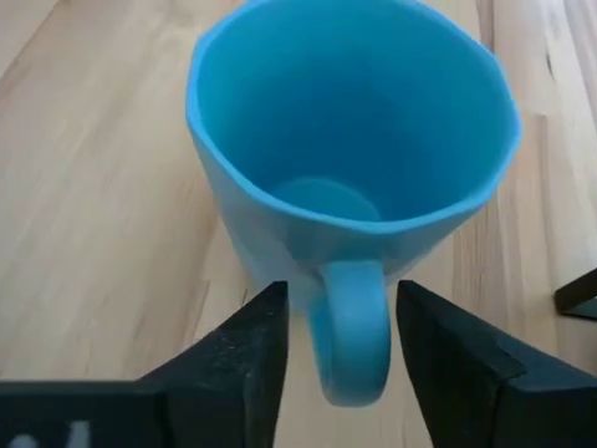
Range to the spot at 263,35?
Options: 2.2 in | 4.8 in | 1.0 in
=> 4.8 in
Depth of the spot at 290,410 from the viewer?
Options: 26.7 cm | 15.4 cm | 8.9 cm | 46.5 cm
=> 15.4 cm
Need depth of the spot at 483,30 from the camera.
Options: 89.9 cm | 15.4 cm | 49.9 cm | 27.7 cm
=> 27.7 cm
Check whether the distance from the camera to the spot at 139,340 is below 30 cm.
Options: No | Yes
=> Yes
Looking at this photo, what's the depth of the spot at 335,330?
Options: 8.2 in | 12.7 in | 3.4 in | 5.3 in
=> 3.4 in
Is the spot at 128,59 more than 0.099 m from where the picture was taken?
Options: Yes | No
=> Yes
